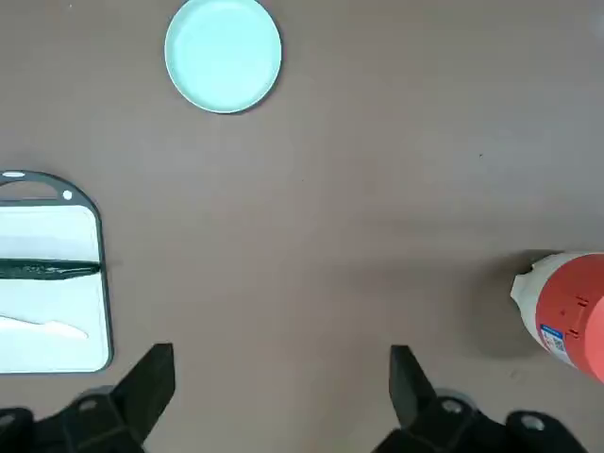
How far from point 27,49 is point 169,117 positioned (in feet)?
0.831

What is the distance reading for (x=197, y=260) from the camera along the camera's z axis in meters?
0.639

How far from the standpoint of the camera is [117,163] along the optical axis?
61.9 centimetres

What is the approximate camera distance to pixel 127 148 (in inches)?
24.21

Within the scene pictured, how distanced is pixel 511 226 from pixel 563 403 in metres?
0.347

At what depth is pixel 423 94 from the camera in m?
0.596

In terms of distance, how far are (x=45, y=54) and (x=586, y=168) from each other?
91.7 centimetres

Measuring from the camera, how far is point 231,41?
58.5 centimetres

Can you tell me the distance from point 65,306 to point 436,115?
0.723 m

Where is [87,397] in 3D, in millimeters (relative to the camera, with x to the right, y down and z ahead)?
(-59, 45, 99)

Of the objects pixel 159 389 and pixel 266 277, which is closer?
pixel 159 389

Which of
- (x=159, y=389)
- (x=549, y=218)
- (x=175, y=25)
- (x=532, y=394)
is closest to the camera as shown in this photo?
(x=159, y=389)

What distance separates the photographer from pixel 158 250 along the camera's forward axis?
25.11 inches

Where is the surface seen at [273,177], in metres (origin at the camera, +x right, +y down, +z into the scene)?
(-0.051, -0.091, 0.618)

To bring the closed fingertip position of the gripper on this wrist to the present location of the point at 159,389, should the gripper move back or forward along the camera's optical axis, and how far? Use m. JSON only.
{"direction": "back", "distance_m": 0.029}

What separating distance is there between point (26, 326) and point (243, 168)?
1.599 feet

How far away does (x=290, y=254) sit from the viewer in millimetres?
635

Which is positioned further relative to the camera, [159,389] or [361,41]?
[361,41]

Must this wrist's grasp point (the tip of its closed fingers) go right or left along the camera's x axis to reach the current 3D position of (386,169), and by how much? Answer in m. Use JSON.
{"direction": "right", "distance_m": 0.147}

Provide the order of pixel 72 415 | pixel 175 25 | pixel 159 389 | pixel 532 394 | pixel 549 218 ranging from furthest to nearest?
pixel 532 394, pixel 549 218, pixel 175 25, pixel 159 389, pixel 72 415

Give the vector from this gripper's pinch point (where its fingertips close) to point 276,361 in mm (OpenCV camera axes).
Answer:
(-40, 185, 506)

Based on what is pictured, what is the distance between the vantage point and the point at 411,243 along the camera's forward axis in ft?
2.066

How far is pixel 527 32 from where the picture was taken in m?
0.581

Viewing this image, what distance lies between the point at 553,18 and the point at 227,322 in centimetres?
73.5

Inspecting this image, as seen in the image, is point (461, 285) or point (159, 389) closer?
point (159, 389)

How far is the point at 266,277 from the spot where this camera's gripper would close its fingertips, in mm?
490

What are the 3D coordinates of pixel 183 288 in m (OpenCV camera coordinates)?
(-0.212, 0.100, 0.646)
